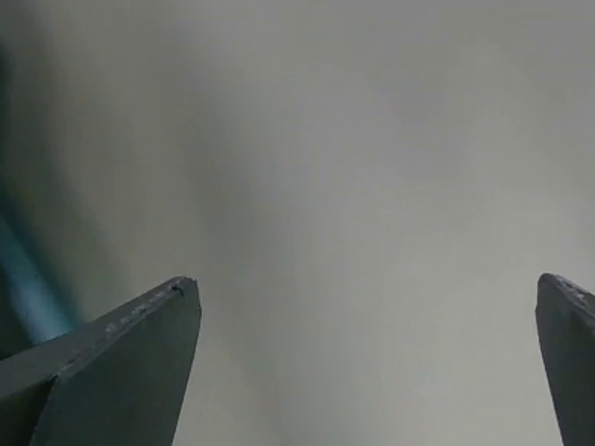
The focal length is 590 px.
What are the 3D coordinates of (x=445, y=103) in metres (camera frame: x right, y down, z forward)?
(0.078, -0.063, 0.304)

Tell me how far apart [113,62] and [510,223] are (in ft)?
0.760

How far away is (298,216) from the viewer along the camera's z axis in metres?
0.325

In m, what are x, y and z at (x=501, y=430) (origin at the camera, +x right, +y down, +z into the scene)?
(0.114, 0.116, 0.323)

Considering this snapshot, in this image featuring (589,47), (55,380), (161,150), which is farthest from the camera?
(161,150)

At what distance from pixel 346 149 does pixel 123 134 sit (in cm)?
12.3

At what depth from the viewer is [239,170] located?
0.328 m

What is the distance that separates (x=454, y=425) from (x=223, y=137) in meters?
0.205

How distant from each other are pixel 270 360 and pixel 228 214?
0.085 meters

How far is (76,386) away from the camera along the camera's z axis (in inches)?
3.62

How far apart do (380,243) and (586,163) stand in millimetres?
117

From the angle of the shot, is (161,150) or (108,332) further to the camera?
(161,150)

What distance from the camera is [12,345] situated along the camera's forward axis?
31.2 cm

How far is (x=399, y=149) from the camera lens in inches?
12.27

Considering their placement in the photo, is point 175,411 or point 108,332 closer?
point 108,332

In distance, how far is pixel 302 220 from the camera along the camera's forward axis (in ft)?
1.067

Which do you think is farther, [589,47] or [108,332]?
[589,47]

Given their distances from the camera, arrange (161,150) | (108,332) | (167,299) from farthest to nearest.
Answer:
(161,150) → (167,299) → (108,332)

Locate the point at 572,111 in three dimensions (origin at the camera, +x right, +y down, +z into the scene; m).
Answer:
(0.143, -0.058, 0.294)

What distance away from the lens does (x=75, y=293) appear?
35.2 centimetres

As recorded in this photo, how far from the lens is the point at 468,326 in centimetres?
31.8

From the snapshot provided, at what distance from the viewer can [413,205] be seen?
31.4 cm

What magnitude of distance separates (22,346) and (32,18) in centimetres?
17.5
